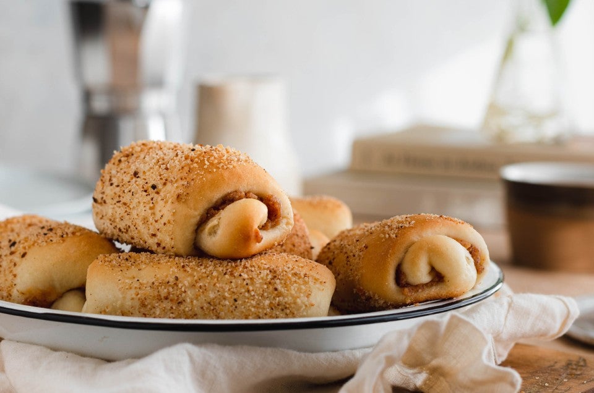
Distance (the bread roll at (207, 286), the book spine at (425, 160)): 0.465 m
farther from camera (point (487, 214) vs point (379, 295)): point (487, 214)
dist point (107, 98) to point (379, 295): 0.399 m
